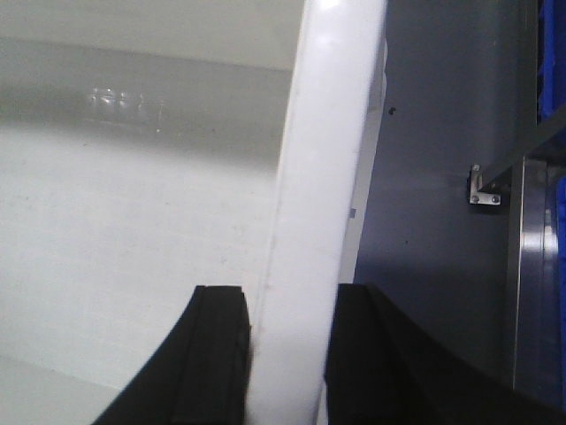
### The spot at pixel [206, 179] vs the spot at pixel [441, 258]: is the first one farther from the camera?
no

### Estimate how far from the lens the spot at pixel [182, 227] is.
324 mm.

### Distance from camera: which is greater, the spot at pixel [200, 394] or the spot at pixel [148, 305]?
the spot at pixel [148, 305]

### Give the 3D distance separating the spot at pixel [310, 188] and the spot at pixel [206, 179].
About 234 mm, straight-line.

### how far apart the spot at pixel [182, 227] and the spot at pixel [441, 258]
approx 954 mm

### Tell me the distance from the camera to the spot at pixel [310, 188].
About 98 mm from the camera.

